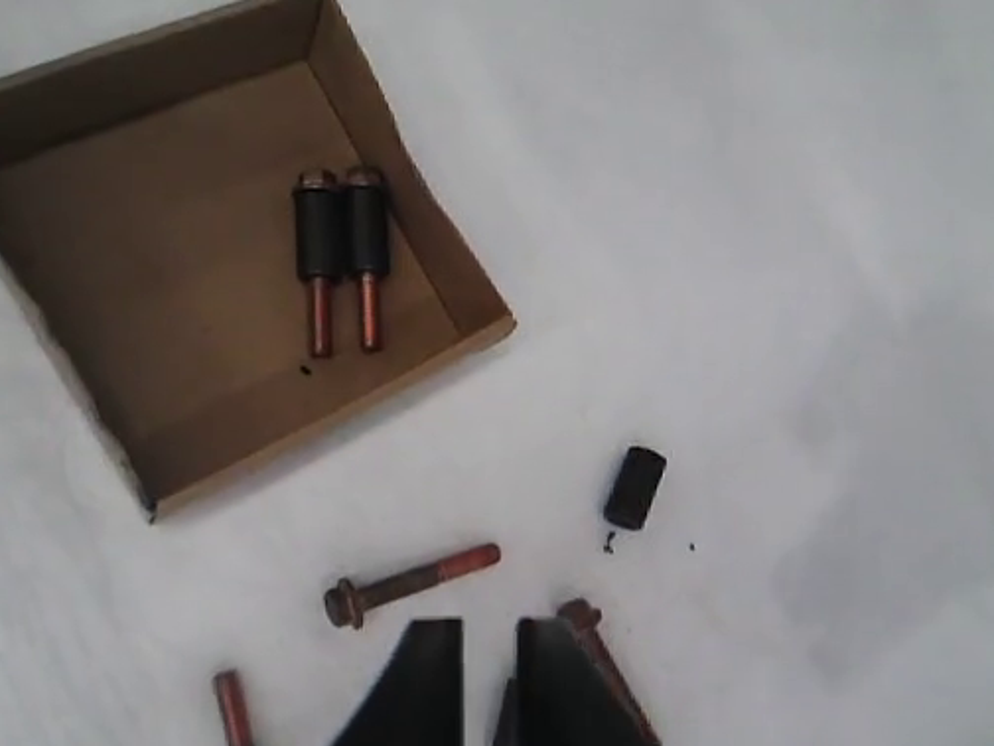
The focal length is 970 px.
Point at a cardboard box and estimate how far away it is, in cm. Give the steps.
Location: (129, 297)
Endpoints: (111, 42), (330, 430)
Size in the image = sqrt((330 - 111)^2 + (430 - 42)^2) = 446 px
Real size: about 15.8 cm
Depth = focal length * real size / size in the image = 970 * 15.8 / 446 = 34.4 cm
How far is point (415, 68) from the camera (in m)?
0.453
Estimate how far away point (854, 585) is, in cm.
47.7
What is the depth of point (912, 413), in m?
0.512
